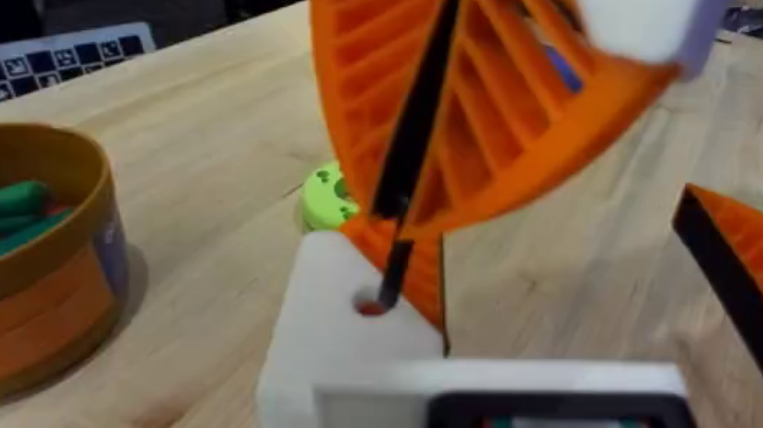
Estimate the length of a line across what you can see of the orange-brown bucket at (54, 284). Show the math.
Actual span: about 14.4 cm
Opposite edges: (54, 128), (54, 375)
Span in pixels = 375 - 128 = 247 px
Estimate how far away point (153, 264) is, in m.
0.37
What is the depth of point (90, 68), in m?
1.37
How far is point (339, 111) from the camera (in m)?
0.14
